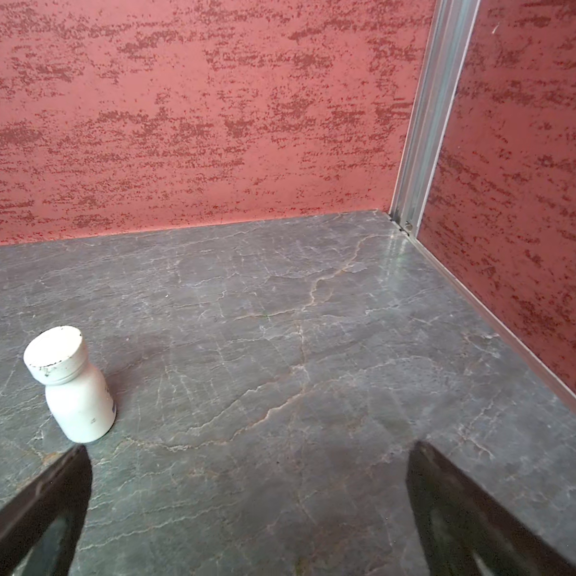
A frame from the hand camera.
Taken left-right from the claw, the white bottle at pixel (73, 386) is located 0.100 meters to the left.
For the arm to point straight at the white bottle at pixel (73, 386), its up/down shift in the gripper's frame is 0.053 meters down.
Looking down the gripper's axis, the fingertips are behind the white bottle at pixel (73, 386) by 0.086 meters.
